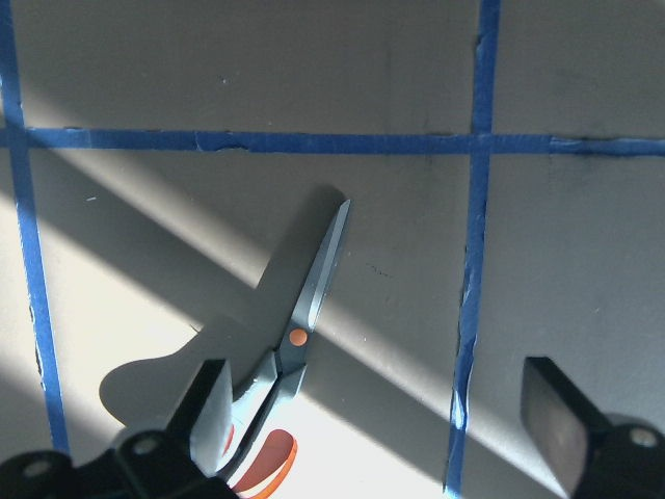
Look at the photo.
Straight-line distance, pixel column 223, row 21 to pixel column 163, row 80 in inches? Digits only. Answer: 1.6
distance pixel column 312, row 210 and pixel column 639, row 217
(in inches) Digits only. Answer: 6.9
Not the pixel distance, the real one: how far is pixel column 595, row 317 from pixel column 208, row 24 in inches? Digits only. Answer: 10.2
